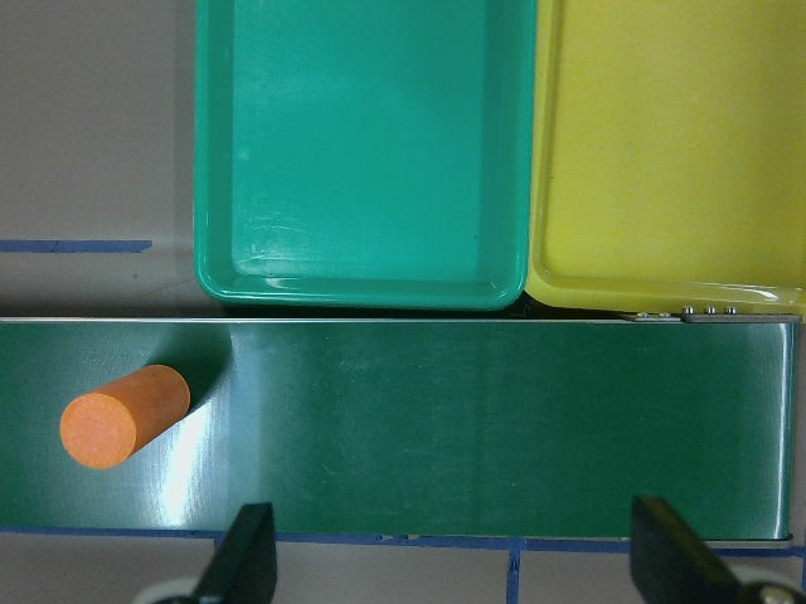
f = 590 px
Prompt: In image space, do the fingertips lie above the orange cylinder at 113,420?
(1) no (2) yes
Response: (1)

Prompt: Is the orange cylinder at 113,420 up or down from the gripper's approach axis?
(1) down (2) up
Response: (1)

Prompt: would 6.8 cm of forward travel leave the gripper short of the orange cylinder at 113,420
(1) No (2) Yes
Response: (2)

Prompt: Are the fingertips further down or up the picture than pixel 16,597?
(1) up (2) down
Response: (1)

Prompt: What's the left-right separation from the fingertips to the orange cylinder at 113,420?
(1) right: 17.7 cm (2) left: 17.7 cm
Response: (2)

